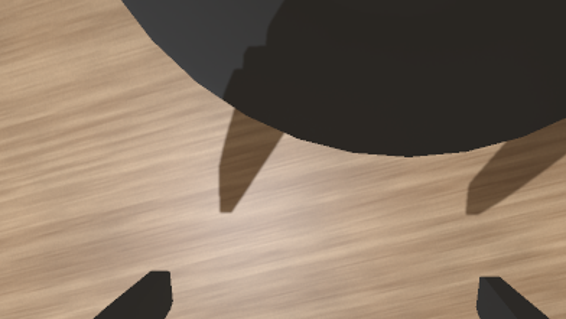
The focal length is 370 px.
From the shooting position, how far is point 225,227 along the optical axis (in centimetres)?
14.4

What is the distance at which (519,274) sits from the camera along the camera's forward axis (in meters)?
0.136

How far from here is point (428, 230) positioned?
13.6 cm

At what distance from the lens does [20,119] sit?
0.472 feet

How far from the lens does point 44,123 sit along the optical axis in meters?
0.143

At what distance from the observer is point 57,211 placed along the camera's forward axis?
0.150m

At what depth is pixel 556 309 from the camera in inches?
5.40

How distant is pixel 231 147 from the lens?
138 millimetres

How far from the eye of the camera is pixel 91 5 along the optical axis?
13.3 cm
